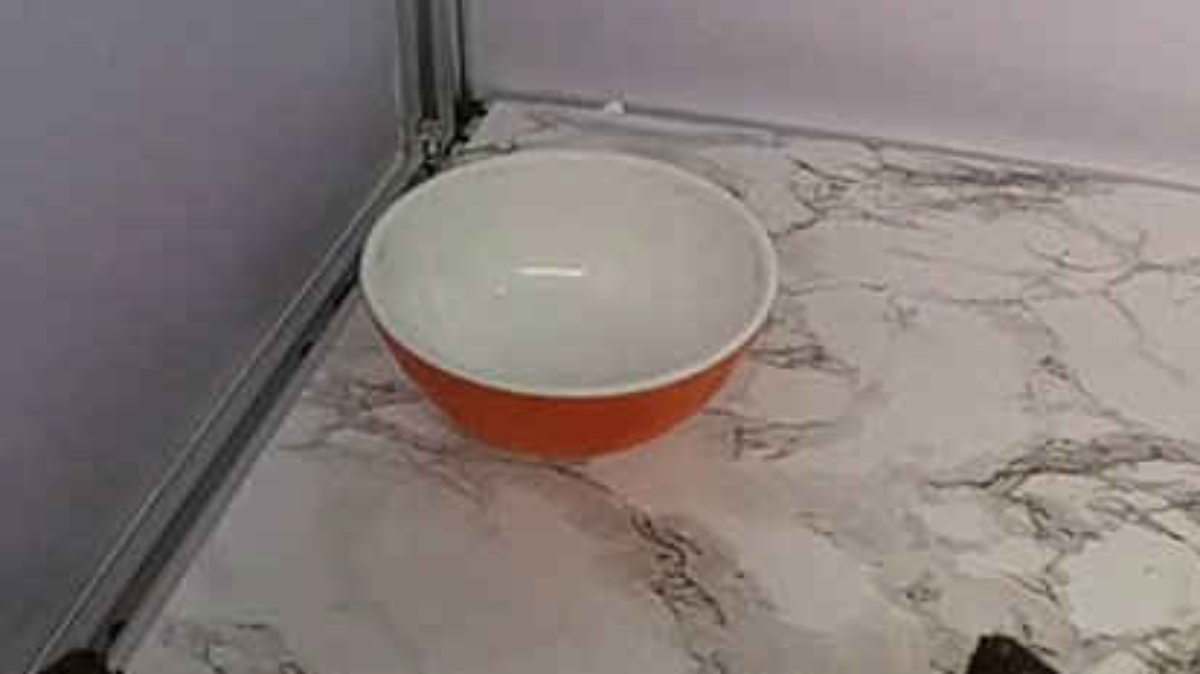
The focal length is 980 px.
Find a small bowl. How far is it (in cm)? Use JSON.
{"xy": [573, 297], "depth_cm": 31.3}
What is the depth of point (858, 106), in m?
0.482
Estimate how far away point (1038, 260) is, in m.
0.363
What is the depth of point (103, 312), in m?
0.290
